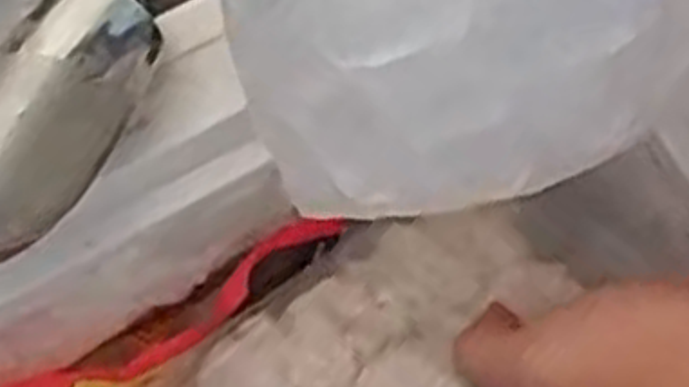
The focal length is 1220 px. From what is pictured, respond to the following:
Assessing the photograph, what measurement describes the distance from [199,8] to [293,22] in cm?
11.5

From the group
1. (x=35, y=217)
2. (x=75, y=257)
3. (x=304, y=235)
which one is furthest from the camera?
(x=304, y=235)

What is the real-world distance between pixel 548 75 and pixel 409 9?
0.123ft

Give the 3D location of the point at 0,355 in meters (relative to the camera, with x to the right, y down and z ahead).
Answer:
(-0.122, 0.057, 0.431)

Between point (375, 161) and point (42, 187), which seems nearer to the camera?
point (375, 161)

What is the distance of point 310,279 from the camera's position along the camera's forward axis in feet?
1.491

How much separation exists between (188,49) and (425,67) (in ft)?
0.450

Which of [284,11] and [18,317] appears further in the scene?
[18,317]

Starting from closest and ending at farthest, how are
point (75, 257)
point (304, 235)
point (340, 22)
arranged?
point (340, 22) → point (75, 257) → point (304, 235)

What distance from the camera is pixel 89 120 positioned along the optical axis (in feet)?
1.229

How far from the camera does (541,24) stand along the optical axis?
0.286 metres

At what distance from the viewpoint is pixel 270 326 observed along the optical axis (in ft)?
1.434

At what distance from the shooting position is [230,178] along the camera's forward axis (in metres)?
0.416

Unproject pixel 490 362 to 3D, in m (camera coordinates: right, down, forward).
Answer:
(0.045, 0.052, 0.382)

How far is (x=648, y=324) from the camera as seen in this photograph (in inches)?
13.96

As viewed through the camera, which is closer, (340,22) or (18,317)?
(340,22)

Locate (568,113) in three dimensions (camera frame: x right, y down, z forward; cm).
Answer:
(5.6, -2.0, 30.5)

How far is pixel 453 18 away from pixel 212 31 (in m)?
0.143

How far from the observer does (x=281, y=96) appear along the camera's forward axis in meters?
0.326

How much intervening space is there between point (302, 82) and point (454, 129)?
0.135 feet

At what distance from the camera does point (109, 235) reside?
0.410m

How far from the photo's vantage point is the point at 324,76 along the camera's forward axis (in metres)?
0.305

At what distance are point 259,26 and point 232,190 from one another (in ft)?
0.371
